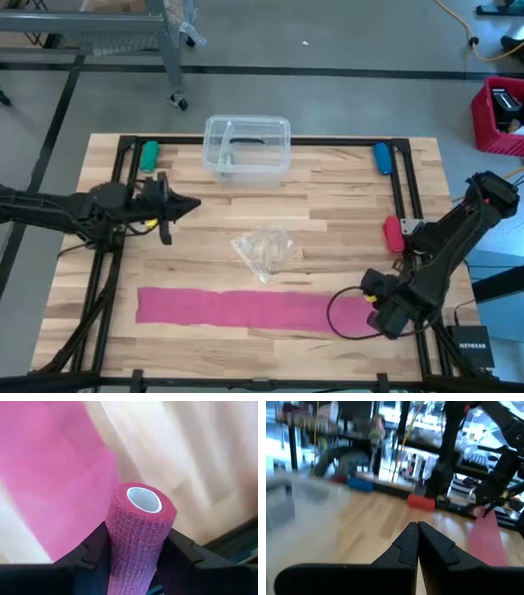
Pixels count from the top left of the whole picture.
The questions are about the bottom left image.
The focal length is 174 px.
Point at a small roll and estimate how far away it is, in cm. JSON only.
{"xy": [140, 530], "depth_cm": 7.1}
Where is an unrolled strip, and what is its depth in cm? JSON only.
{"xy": [53, 471], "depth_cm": 17.7}
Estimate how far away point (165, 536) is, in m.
0.08
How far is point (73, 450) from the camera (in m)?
0.17
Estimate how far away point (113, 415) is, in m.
0.17
